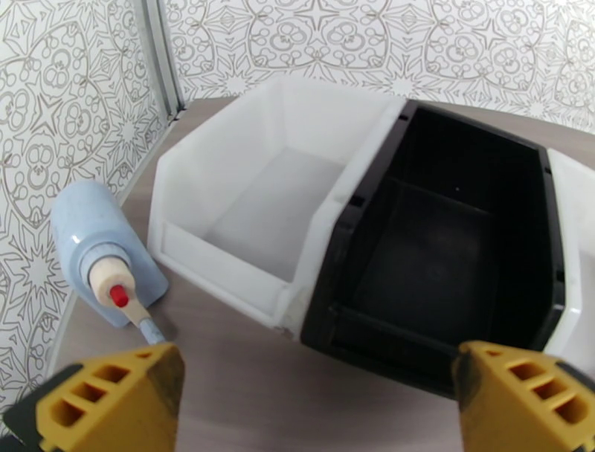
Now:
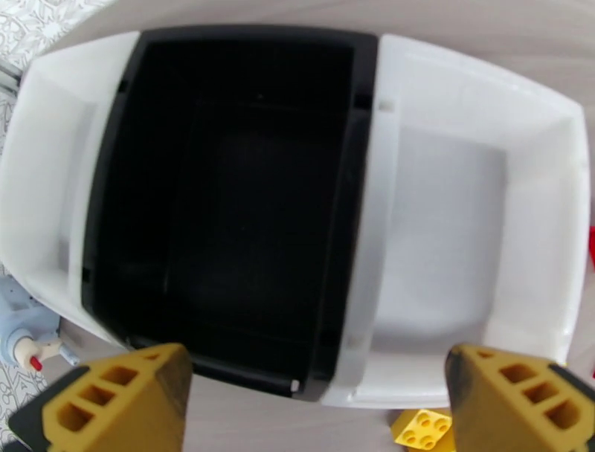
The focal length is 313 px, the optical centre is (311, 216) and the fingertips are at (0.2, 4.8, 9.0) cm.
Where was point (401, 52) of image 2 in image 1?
[561, 160]
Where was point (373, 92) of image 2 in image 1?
[554, 186]
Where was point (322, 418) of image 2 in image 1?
out of view
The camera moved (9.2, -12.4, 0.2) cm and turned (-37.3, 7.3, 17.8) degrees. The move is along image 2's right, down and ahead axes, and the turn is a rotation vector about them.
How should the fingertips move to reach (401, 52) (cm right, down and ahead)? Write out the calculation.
In image 1: (561, 160)
Lens distortion: too large to triangulate
Estimated depth ≈ 11.1 cm
Right of the camera ≈ 3.7 cm
Down from the camera ≈ -6.8 cm
Offset = (right, down, depth) - fingertips = (3.7, -6.8, 11.1) - (0.2, 4.8, 9.0) = (3.5, -11.6, 2.1) cm
Between the fingers? no
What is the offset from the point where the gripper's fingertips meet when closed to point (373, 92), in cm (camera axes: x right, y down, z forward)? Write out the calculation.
In image 1: (554, 186)
Lens distortion: too large to triangulate
Estimated depth ≈ 11.0 cm
Right of the camera ≈ 2.4 cm
Down from the camera ≈ -4.7 cm
Offset = (right, down, depth) - fingertips = (2.4, -4.7, 11.0) - (0.2, 4.8, 9.0) = (2.2, -9.5, 2.0) cm
Between the fingers? no
